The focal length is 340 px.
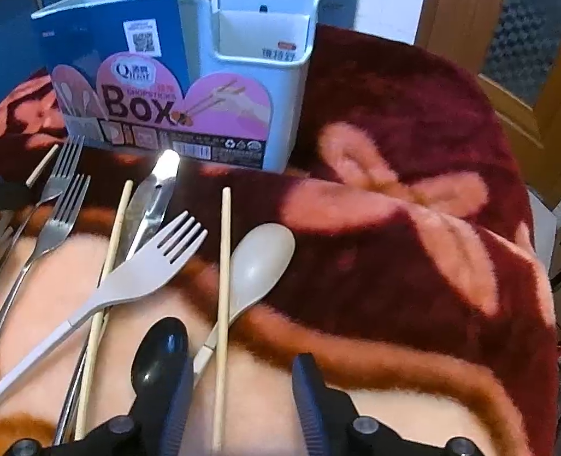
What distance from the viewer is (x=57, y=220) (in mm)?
179

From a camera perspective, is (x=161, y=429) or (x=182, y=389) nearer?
(x=161, y=429)

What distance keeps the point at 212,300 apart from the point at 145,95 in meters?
0.128

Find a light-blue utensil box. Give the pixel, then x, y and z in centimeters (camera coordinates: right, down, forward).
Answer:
(184, 73), at (-5.0, -8.7, 16.7)

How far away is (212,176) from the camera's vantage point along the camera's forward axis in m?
0.207

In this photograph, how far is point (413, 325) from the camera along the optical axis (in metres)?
0.155

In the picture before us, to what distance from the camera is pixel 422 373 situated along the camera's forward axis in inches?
5.50

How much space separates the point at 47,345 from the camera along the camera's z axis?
124 mm

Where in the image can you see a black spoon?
(161, 351)

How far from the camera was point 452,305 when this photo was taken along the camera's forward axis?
0.534 ft

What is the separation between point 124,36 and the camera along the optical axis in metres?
0.148

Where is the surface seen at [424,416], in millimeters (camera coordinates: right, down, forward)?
(70, 83, 127)

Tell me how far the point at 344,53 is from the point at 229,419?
377 mm

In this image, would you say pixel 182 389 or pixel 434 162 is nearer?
pixel 182 389

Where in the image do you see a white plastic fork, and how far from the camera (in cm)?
[142, 274], 15.0 cm

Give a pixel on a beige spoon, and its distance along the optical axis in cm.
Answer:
(259, 264), 16.6 cm

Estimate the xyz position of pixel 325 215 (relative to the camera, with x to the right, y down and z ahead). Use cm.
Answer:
(2.6, -0.7, 19.2)

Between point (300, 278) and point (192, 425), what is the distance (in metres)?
0.088

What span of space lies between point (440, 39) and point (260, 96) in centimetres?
134.0

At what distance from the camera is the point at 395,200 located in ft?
0.667

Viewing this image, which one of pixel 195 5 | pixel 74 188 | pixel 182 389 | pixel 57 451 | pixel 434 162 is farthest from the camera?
pixel 434 162
